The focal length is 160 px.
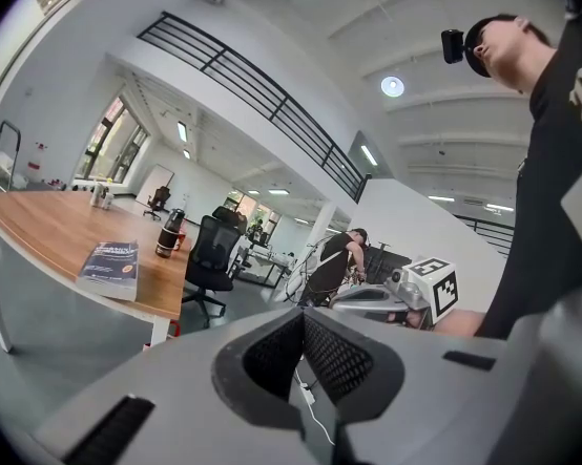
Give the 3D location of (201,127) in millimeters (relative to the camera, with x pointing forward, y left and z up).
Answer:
(2978, 2084, 2387)

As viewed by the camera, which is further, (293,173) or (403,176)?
(403,176)

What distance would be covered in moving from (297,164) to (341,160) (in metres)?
1.59

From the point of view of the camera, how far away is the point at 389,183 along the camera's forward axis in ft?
11.91

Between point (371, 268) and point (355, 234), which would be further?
point (371, 268)

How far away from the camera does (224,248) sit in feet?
6.08

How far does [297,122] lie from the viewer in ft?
9.57

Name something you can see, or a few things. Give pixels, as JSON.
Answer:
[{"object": "book", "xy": [110, 266]}]

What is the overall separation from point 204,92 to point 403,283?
3.13m

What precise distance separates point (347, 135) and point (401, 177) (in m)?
3.35

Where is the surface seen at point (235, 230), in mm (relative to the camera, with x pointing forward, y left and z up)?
(1961, 699, 25)

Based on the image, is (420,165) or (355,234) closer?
(355,234)

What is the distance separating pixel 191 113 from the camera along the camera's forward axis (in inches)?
104.71

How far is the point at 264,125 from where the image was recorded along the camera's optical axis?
7.930ft

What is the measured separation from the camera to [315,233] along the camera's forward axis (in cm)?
362.0

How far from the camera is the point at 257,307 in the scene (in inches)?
90.61

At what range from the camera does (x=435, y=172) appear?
189.38 inches

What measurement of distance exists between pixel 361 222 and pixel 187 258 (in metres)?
3.82
